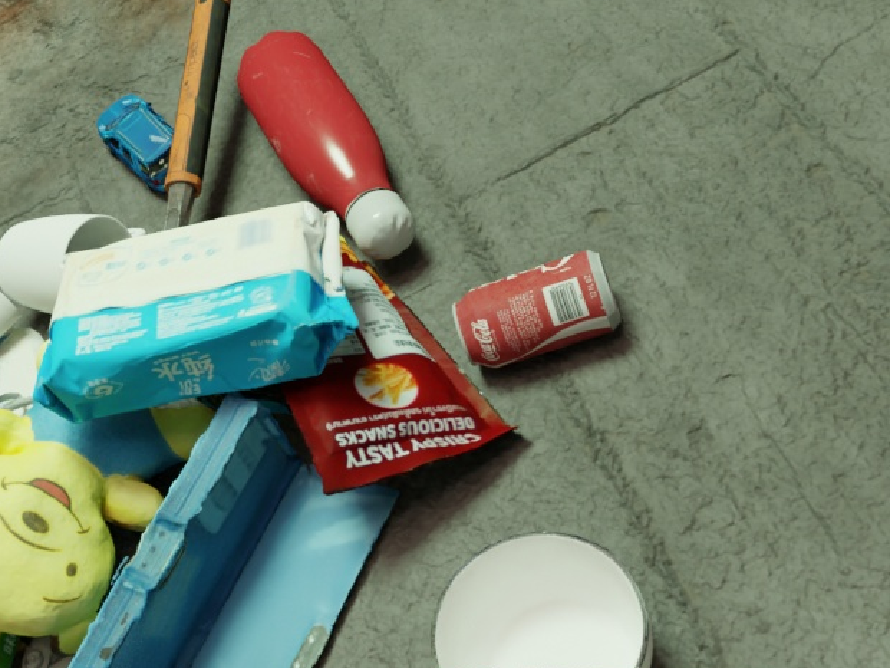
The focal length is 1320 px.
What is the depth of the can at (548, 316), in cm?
83.9
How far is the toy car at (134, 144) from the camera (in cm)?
111.0
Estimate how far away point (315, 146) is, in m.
0.951
